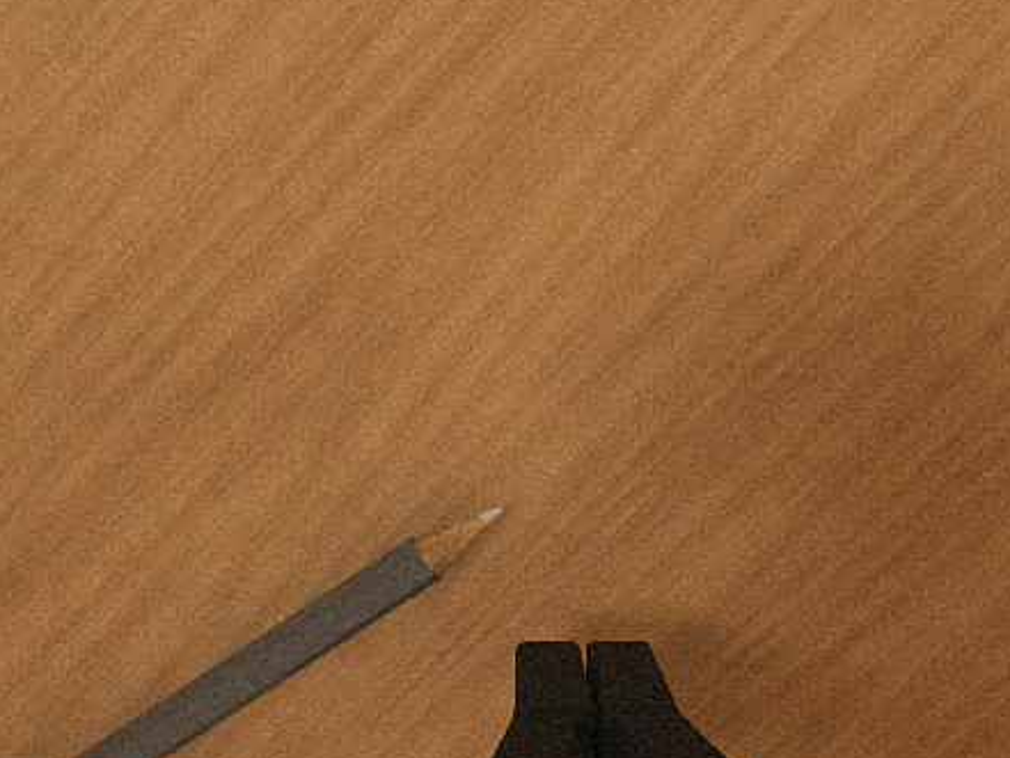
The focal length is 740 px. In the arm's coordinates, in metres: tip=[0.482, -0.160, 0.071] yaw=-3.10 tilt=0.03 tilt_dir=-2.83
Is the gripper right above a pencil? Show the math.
Pencil: at (168, 727)
Going straight down, the gripper lands at: (566, 670)
Error right in the image: about -0.057 m
Error up in the image: about -0.004 m
Image right, in the arm's axes = (cos(yaw), sin(yaw)) = (cos(-3.10), sin(-3.10)) = (-0.999, -0.042)
Image up, in the arm's axes = (-sin(yaw), cos(yaw)) = (0.042, -0.999)
Move = error right * image right + error up * image up = -0.057 * (-0.999, -0.042) + (-0.004) * (0.042, -0.999) = (0.057, 0.006) m
Target = tip + move = (0.482, -0.160) + (0.057, 0.006) = (0.539, -0.154) m
Length of the move = sqrt(0.057^2 + 0.006^2) = 0.057 m
Lined up (within 0.02 m)? 0.057 >= 0.02, so no
